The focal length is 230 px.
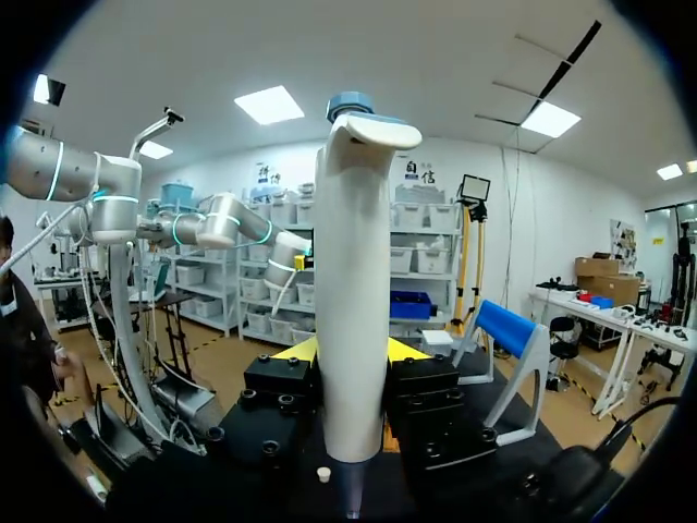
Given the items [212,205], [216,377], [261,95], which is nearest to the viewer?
[212,205]

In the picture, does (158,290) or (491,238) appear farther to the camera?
(491,238)

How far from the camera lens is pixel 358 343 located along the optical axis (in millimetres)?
75

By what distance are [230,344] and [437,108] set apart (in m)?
3.42

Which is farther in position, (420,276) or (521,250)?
(521,250)

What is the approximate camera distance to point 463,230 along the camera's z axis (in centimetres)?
188.0

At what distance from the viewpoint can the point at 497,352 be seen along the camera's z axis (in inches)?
85.19

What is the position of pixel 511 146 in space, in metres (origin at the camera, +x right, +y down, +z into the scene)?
(2.133, -1.457, 2.309)

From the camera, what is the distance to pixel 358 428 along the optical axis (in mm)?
77

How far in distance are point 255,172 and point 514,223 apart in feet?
11.77

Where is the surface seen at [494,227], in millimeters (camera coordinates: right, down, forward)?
(1727, -334, 2412)

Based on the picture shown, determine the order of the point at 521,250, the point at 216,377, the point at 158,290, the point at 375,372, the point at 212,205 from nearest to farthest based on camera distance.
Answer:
the point at 375,372 → the point at 212,205 → the point at 158,290 → the point at 216,377 → the point at 521,250

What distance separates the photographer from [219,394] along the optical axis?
4.234 ft

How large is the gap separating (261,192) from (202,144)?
134.0 cm

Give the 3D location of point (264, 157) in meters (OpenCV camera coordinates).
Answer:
(-1.290, -1.403, 2.939)

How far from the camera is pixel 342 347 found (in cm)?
7.5

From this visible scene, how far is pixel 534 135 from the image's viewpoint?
6.172ft

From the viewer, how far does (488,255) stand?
2429mm

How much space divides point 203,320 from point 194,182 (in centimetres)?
237.6

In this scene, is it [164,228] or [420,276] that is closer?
[164,228]

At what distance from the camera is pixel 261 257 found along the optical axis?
240.3 cm

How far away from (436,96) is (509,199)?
1.58 meters

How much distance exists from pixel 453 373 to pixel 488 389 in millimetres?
649
